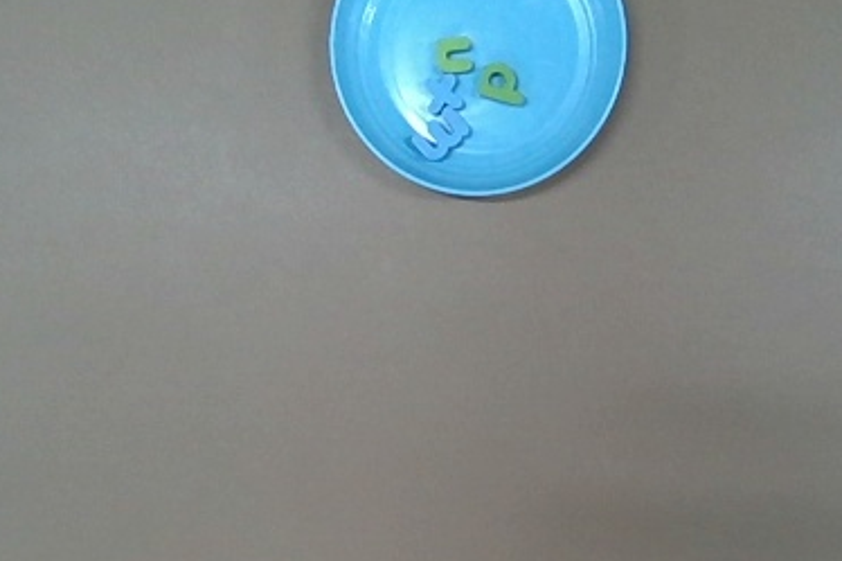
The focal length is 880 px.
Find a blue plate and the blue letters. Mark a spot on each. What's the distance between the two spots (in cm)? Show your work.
Blue plate: at (478, 43), depth ≈ 60.1 cm
Blue letters: at (440, 122), depth ≈ 60.6 cm
Difference in the image plane ≈ 5.9 cm
Depth difference = 60.6 - 60.1 = 0.5 cm
Total distance = √(difference in the image plane² + depth difference²) = √(5.9² + 0.5²) = 5.9 cm
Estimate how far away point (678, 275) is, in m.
0.62
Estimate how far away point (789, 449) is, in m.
0.64
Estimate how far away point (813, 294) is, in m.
0.62
